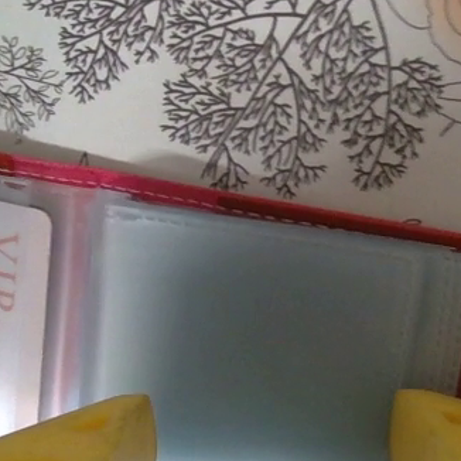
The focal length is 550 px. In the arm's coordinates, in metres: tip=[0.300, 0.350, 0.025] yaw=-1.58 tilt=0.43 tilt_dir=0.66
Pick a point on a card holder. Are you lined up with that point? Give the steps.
Card holder: at (270, 321)
Where the gripper would land: (281, 404)
Gap right in the picture ≈ -0.001 m
Gap up in the picture ≈ 0.016 m
Picture right, in the arm's axes = (cos(yaw), sin(yaw)) = (cos(-1.58), sin(-1.58)) = (-0.009, -1.000)
Picture up, in the arm's axes = (-sin(yaw), cos(yaw)) = (1.000, -0.009)
Move = gap right · picture right + gap up · picture up = -0.001 · (-0.009, -1.000) + 0.016 · (1.000, -0.009) = (0.016, 0.001) m
Goal = tip + move = (0.300, 0.350) + (0.016, 0.001) = (0.316, 0.351) m
Distance to move = √(0.016² + 0.001²) = 0.016 m
Lined up (within 0.02 m)? 0.016 < 0.02, so yes
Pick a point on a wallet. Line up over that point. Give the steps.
Wallet: at (0, 293)
Where the gripper would land: (281, 404)
Gap right in the picture ≈ -0.055 m
Gap up in the picture ≈ 0.018 m
Picture right, in the arm's axes = (cos(yaw), sin(yaw)) = (cos(-1.58), sin(-1.58)) = (-0.009, -1.000)
Picture up, in the arm's axes = (-sin(yaw), cos(yaw)) = (1.000, -0.009)
Move = gap right · picture right + gap up · picture up = -0.055 · (-0.009, -1.000) + 0.018 · (1.000, -0.009) = (0.018, 0.055) m
Goal = tip + move = (0.300, 0.350) + (0.018, 0.055) = (0.318, 0.405) m
Distance to move = √(0.018² + 0.055²) = 0.058 m
Lined up already (within 0.02 m)? 0.058 ≥ 0.02, so no
